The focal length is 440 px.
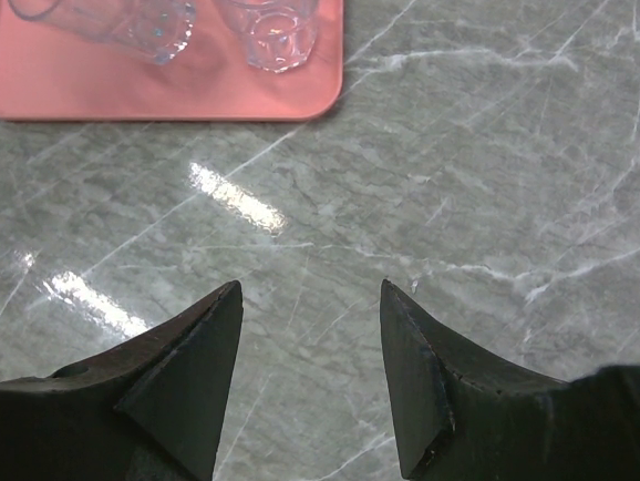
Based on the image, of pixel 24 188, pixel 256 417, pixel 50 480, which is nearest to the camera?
pixel 50 480

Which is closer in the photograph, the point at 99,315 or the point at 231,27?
the point at 99,315

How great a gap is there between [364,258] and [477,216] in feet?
0.31

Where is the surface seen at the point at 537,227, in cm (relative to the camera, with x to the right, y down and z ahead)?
(16.8, -1.0, 33.3)

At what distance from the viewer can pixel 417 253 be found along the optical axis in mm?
332

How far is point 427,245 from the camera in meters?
0.33

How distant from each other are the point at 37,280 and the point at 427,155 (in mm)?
322

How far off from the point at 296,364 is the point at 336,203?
125 millimetres

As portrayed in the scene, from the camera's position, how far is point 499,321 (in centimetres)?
32.1

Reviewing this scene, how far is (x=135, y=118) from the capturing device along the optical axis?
1.155 feet

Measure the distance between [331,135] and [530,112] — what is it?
163 millimetres

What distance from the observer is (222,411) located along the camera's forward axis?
0.398 feet

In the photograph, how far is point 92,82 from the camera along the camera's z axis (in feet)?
1.19

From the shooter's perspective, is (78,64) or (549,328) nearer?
(549,328)

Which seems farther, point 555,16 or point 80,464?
point 555,16

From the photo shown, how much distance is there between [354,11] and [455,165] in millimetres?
159

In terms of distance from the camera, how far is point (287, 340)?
324 millimetres

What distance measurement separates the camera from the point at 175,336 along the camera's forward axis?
9.5cm

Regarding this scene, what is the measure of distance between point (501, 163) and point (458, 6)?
0.14 metres

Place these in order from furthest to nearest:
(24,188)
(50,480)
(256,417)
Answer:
(24,188), (256,417), (50,480)

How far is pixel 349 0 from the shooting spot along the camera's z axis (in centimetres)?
37.2

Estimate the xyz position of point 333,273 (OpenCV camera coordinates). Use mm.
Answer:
(11, 25, 331)

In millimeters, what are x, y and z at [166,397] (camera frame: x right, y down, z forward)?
(-29, 29, 81)
